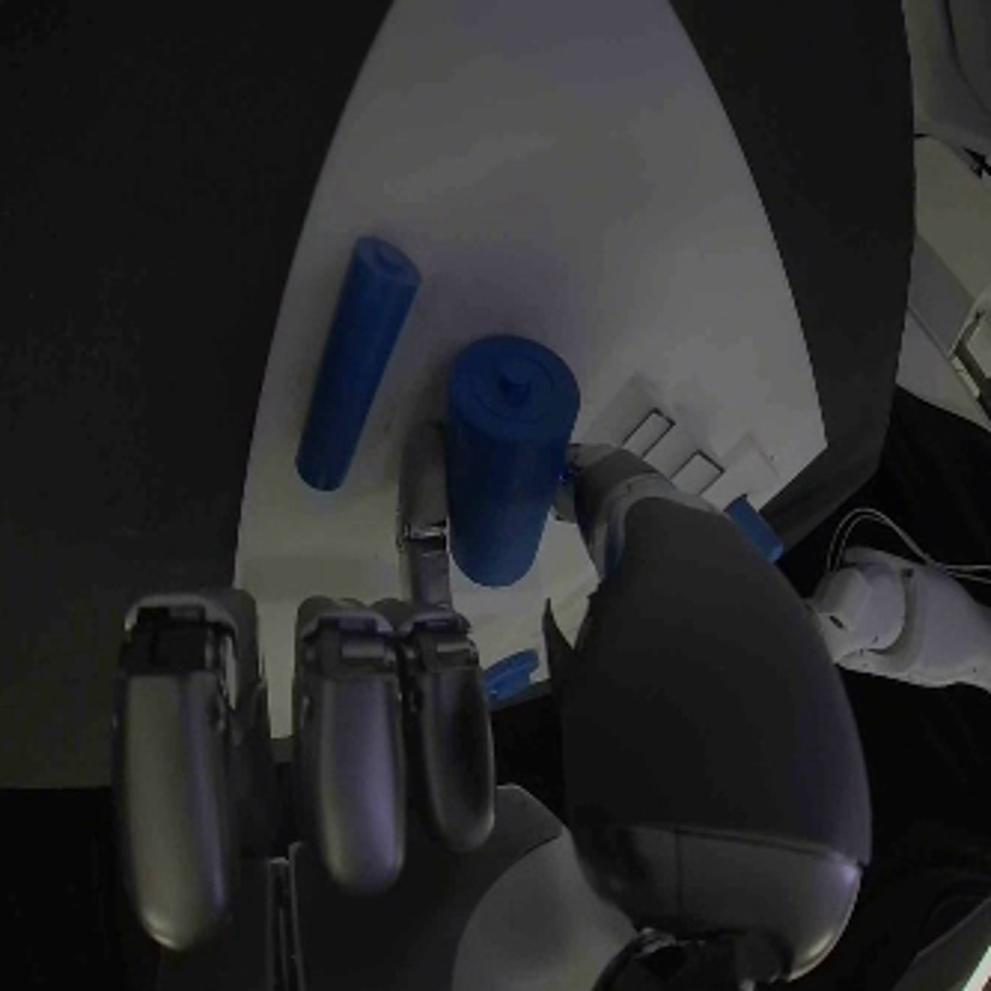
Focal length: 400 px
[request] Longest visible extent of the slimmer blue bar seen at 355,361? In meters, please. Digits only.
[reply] 0.050
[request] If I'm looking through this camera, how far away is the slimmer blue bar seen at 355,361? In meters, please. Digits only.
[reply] 0.075
